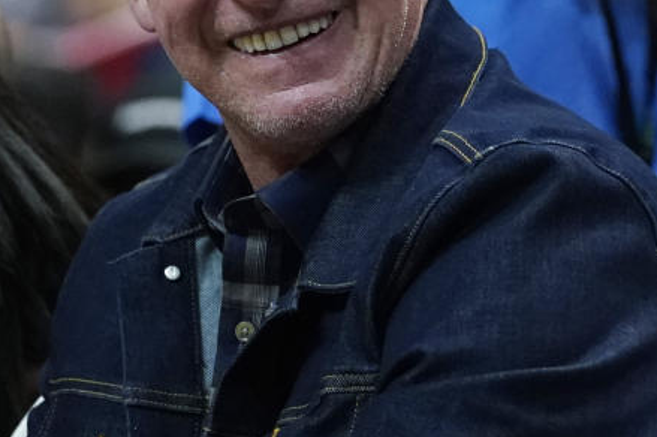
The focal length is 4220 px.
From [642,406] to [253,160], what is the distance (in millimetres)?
760

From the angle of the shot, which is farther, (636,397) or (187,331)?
(187,331)

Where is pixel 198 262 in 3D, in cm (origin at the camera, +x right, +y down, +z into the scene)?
(-13, 4, 412)

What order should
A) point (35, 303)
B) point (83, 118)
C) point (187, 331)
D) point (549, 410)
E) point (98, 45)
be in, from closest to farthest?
point (549, 410), point (187, 331), point (35, 303), point (83, 118), point (98, 45)

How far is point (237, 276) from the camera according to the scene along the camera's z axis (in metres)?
4.02

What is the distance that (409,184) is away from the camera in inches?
149

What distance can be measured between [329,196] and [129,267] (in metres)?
0.31

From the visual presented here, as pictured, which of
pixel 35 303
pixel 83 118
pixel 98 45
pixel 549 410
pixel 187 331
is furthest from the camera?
pixel 98 45

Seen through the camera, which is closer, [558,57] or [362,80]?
[362,80]

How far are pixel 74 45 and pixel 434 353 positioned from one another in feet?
27.2

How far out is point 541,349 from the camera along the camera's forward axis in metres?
3.38

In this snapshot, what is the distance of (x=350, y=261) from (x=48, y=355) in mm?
1060

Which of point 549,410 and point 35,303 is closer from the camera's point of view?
point 549,410

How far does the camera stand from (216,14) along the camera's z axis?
398 cm

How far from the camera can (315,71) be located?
390 centimetres

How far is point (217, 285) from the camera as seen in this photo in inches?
161

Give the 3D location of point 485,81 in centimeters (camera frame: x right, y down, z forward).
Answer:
(15, -13, 395)

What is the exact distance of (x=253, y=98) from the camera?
12.9 ft

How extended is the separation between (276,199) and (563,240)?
1.58 feet

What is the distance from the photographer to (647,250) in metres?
3.52

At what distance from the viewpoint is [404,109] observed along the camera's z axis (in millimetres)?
3883

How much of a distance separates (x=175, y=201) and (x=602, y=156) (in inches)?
28.3

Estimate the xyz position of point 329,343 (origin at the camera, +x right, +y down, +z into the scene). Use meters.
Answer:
(0.00, 0.11, 3.72)
